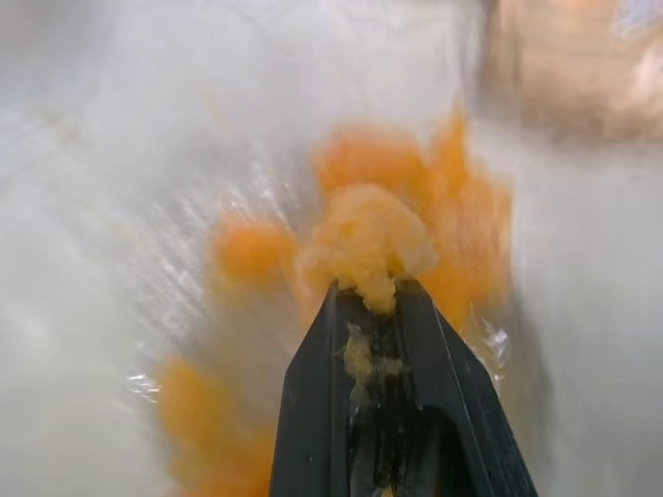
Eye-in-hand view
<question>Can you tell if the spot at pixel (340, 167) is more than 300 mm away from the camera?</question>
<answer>No</answer>
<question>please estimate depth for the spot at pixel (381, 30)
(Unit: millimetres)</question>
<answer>206 mm.</answer>
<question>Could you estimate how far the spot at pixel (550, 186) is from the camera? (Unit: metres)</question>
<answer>About 0.168 m.</answer>
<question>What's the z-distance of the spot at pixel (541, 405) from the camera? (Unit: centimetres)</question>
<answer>About 13.0 cm.</answer>
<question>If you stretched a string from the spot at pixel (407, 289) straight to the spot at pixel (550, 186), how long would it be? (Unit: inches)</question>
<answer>roughly 4.7 in</answer>
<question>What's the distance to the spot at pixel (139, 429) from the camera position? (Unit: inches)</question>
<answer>That's 4.9 in.</answer>
